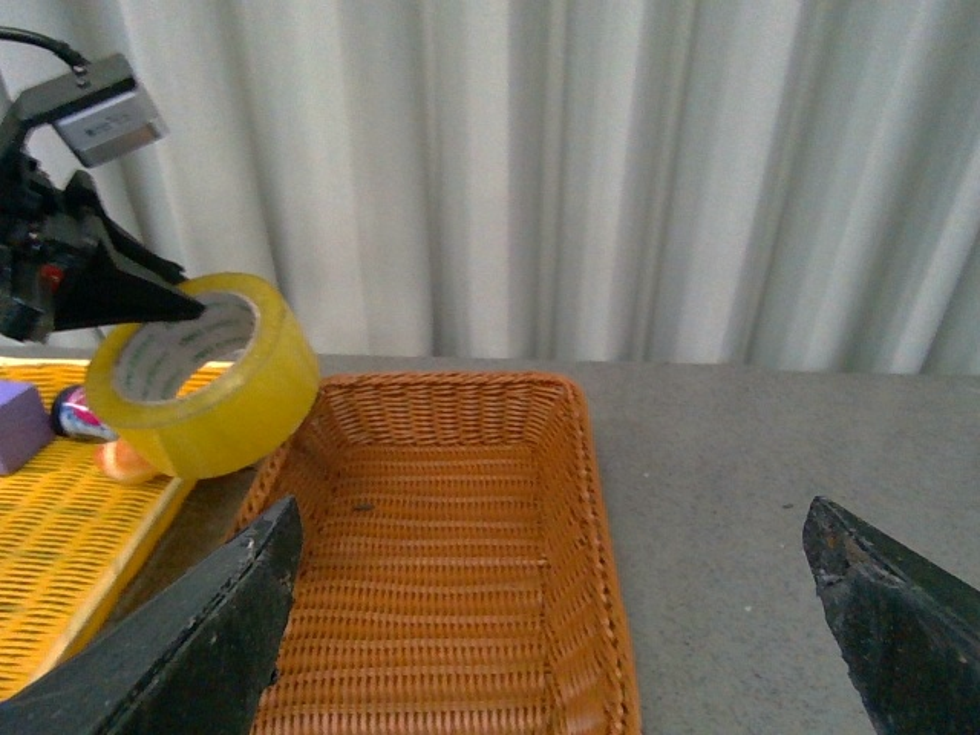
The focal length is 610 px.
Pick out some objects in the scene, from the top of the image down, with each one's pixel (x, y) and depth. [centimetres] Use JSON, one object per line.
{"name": "purple block", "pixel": [25, 429], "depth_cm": 53.6}
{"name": "orange plastic object", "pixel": [117, 460], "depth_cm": 49.1}
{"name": "orange plastic object", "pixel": [72, 536], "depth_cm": 46.5}
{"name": "brown basket", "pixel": [457, 574], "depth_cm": 42.6}

